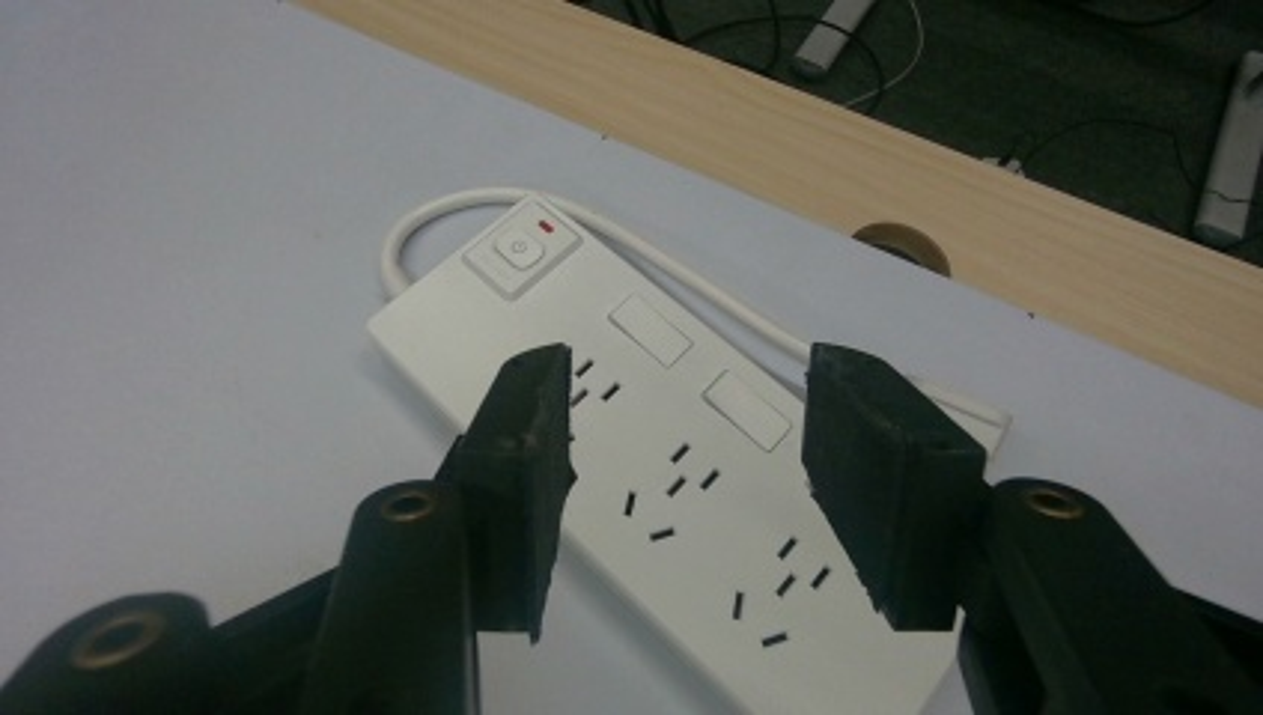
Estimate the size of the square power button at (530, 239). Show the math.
True span ≈ 3.7 cm
Edge pixels: (486, 282), (555, 216)
Span in pixels = √((555 − 486)² + (282 − 216)²) = 95 px
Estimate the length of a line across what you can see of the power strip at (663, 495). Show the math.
True span ≈ 8.4 cm
Edge pixels: (594, 563), (778, 385)
Span in pixels = √((778 − 594)² + (563 − 385)²) = 256 px
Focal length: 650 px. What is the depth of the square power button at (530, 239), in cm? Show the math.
Distance from the camera = focal length × true span / span in pixels = 650 × 3.7 / 95 = 25.3 cm
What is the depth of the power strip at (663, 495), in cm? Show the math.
Distance from the camera = focal length × true span / span in pixels = 650 × 8.4 / 256 = 21.3 cm
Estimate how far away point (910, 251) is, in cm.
31.5
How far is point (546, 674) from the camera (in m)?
0.20
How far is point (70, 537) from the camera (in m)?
0.22
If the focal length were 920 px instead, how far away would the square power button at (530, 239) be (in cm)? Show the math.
Distance from the camera = focal length × true span / span in pixels = 920 × 3.7 / 95 = 35.8 cm
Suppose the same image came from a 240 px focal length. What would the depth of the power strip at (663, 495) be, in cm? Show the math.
Distance from the camera = focal length × true span / span in pixels = 240 × 8.4 / 256 = 7.9 cm
